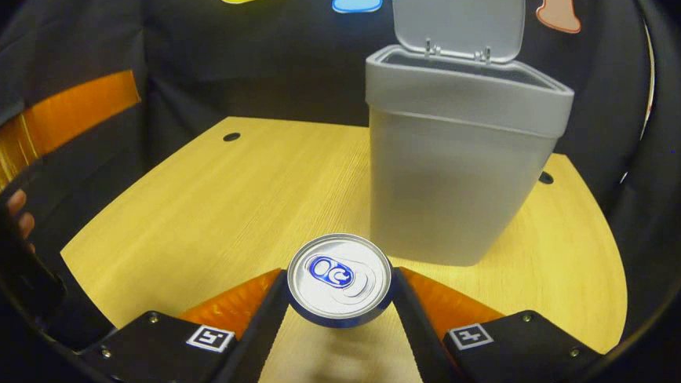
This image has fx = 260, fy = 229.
farther from camera: the spot at pixel (369, 256) or the bin seen at (453, 191)?
The bin seen at (453, 191)
Which has the larger depth value, the spot at pixel (395, 21) or the spot at pixel (373, 65)?
The spot at pixel (395, 21)
Between the spot at pixel (172, 284) and the spot at pixel (518, 195), which is further from where the shot was taken?
The spot at pixel (172, 284)
Is the spot at pixel (379, 94) less than 90 millimetres out from the lens? (yes/no)
No
Estimate the distance from the camera to the spot at pixel (466, 182). Write numbers in words.
Two hundred twenty millimetres
